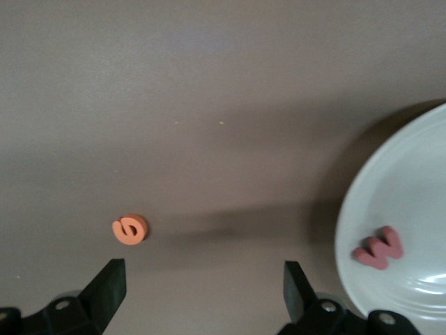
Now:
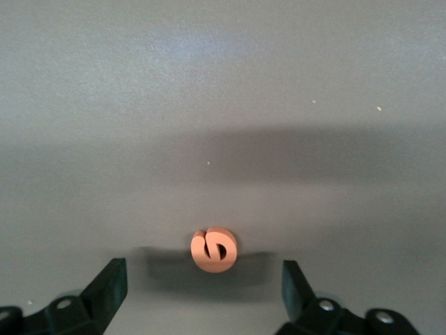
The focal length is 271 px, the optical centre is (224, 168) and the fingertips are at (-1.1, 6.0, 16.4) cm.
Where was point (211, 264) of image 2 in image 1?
[128, 239]
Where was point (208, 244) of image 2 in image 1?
[123, 226]
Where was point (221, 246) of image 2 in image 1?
[132, 226]
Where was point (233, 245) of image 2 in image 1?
[140, 225]
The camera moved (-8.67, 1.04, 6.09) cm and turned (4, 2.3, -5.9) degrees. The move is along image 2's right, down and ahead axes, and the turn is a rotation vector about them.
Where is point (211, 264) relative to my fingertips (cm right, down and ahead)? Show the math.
Same point in image 1: (128, 239)
Lens distortion: small
Corrected for the turn = (128, 239) rotated by (-4, -2.3, 5.9) degrees = (105, 250)
Parallax in x = 105 − 211 = -106 px
Pixels from centre = 105 − 224 = -119 px
Depth = (focal length × move right − pixels from centre × move ahead) ÷ parallax = (271 × (-8.67) − (-119) × 6.09) ÷ (-106) = (-2349.57 − (-724.71)) ÷ (-106) = -1624.86 ÷ (-106) = 15.3 cm
Right of the camera = (x − centre x) × depth ÷ focal length = (211 − 224) × 15.3 ÷ 271 = -0.7 cm
Down from the camera = (y − centre y) × depth ÷ focal length = (264 − 168) × 15.3 ÷ 271 = 5.4 cm
From the fingertips = (right, down, depth) − fingertips = (-0.7, 5.4, 15.3) − (-1.1, 6.0, 16.4) = (0.4, -0.6, -1.1) cm
Is that point where the fingertips would close? yes
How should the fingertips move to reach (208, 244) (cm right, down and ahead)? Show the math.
Same point in image 1: (123, 226)
Lens distortion: small
Corrected for the turn = (123, 226) rotated by (-4, -2.3, 5.9) degrees = (102, 236)
Parallax in x = 102 − 208 = -106 px
Pixels from centre = 102 − 224 = -122 px
Depth = (focal length × move right − pixels from centre × move ahead) ÷ parallax = (271 × (-8.67) − (-122) × 6.09) ÷ (-106) = (-2349.57 − (-742.98)) ÷ (-106) = -1606.59 ÷ (-106) = 15.2 cm
Right of the camera = (x − centre x) × depth ÷ focal length = (208 − 224) × 15.2 ÷ 271 = -0.9 cm
Down from the camera = (y − centre y) × depth ÷ focal length = (244 − 168) × 15.2 ÷ 271 = 4.3 cm
From the fingertips = (right, down, depth) − fingertips = (-0.9, 4.3, 15.2) − (-1.1, 6.0, 16.4) = (0.2, -1.7, -1.2) cm
Is that point where the fingertips would close? no
